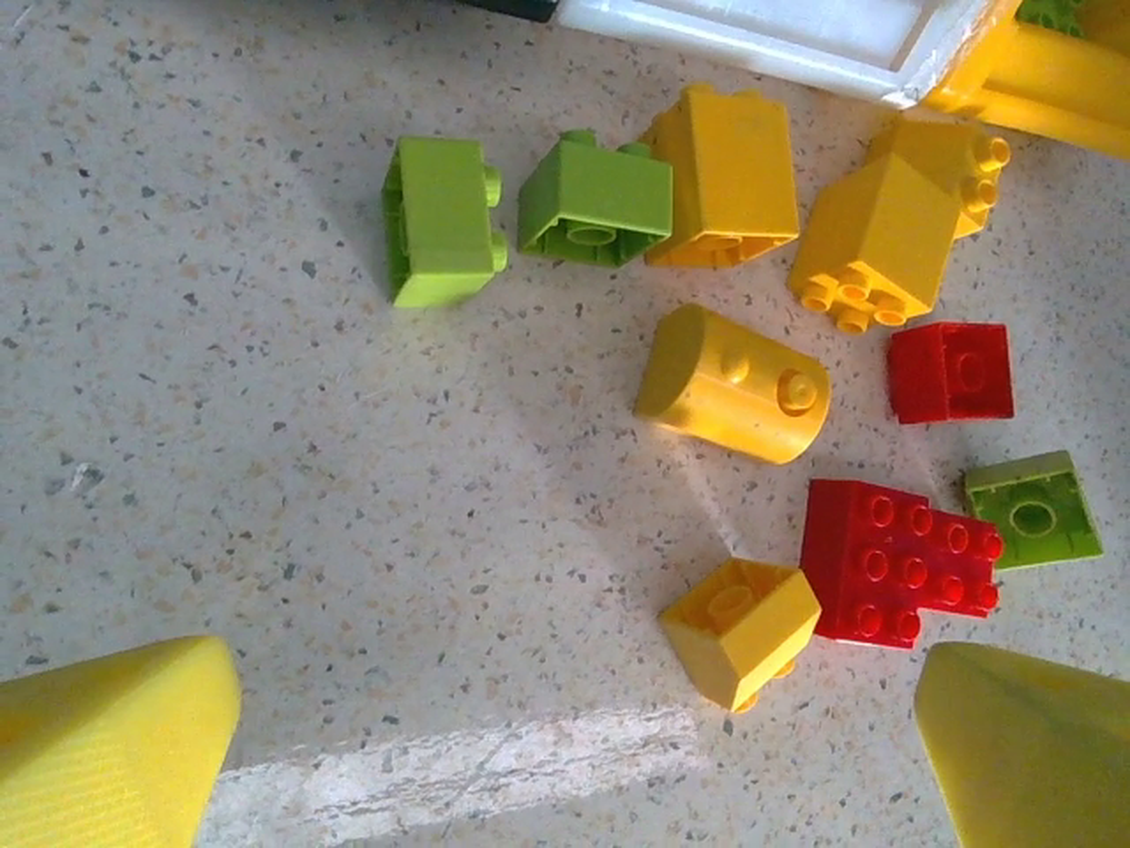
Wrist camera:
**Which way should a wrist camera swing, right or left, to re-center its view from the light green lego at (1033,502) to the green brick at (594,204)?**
left

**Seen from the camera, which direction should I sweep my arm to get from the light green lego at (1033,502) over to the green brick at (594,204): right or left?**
left

